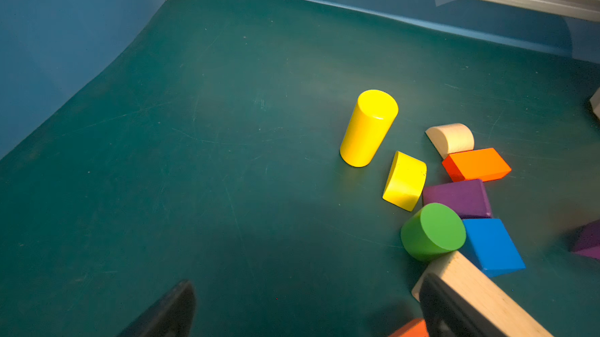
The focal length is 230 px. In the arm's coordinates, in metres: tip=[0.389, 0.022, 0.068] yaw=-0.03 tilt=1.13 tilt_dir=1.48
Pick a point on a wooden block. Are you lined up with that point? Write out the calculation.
Wooden block: pixel (478, 294)
Spot straight below the gripper: (294, 301)
Offset right in the picture ≈ 0.101 m
Offset up in the picture ≈ 0.001 m
Picture right, in the arm's axes = (cos(yaw), sin(yaw)) = (cos(-0.03), sin(-0.03)) = (1.000, -0.030)
Picture up, in the arm's axes = (-sin(yaw), cos(yaw)) = (0.030, 1.000)
Move = offset right × picture right + offset up × picture up = 0.101 × (1.000, -0.030) + 0.001 × (0.030, 1.000) = (0.101, -0.002) m
New position = tip + move = (0.389, 0.022) + (0.101, -0.002) = (0.490, 0.020) m
Length of the move = √(0.101² + (-0.002)²) = 0.101 m
Lined up (within 0.02 m)? 0.101 ≥ 0.02, so no
